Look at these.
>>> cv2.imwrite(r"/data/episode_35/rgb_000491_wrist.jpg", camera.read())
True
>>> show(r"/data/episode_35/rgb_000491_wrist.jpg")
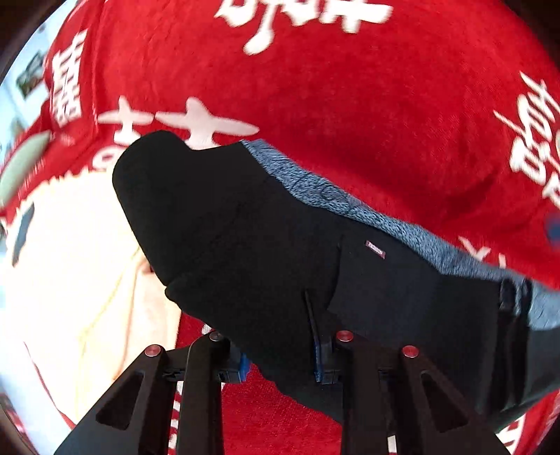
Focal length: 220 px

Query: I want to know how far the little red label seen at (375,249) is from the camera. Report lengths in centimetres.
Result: 17.7 centimetres
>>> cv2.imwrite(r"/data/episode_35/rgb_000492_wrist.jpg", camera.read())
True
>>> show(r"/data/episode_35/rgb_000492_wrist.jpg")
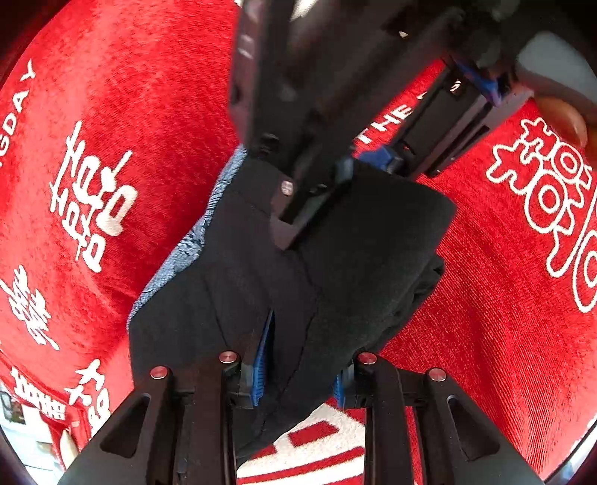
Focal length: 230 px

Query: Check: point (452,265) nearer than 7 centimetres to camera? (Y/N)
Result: N
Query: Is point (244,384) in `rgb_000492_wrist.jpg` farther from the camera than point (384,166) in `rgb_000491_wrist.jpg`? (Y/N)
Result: N
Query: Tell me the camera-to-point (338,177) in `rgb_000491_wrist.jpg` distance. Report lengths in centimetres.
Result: 26.2 centimetres
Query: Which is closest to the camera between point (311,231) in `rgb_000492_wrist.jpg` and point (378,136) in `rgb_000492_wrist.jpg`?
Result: point (311,231) in `rgb_000492_wrist.jpg`
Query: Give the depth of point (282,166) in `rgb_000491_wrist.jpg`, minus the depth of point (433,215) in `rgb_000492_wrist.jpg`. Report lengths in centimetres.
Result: 11.3 centimetres
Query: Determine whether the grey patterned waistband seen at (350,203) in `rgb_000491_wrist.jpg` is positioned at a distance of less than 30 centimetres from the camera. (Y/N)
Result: Y
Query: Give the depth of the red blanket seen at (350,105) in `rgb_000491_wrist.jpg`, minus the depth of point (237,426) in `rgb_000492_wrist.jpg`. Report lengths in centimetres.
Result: 7.8 centimetres
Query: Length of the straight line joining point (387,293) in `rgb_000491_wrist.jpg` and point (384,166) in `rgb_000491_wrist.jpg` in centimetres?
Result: 15.1 centimetres
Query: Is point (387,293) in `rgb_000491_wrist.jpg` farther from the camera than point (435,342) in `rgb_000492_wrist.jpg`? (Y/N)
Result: Y
